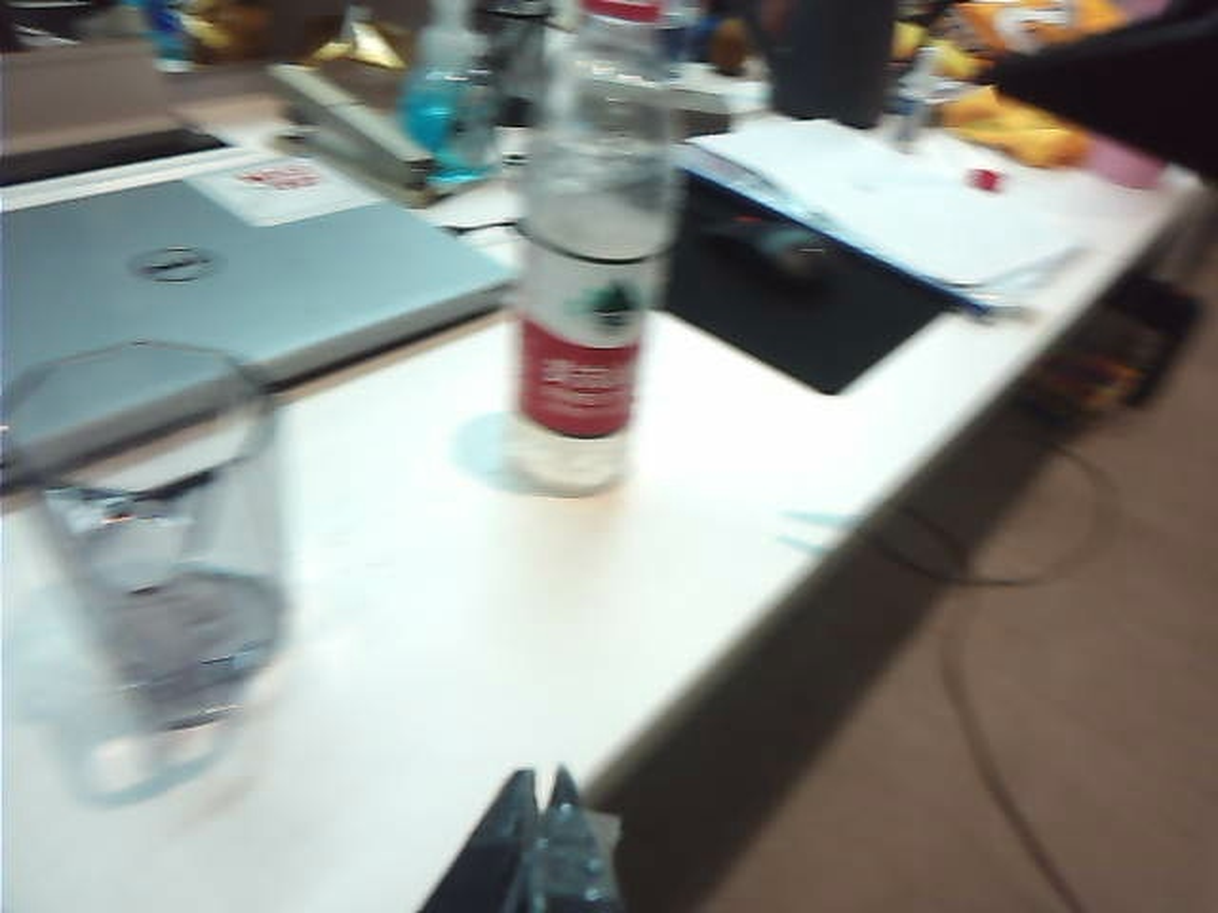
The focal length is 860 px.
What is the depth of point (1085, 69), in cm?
26.9
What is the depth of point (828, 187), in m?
0.78
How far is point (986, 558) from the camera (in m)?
1.72
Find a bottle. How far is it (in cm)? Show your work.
Location: (585, 265)
Edges: (522, 241), (668, 252)
Size in pixels = √((668 - 522)² + (252 - 241)²) = 146 px
Real size ≈ 6.1 cm
Depth = focal length · real size / size in pixels = 860 · 6.1 / 146 = 35.9 cm
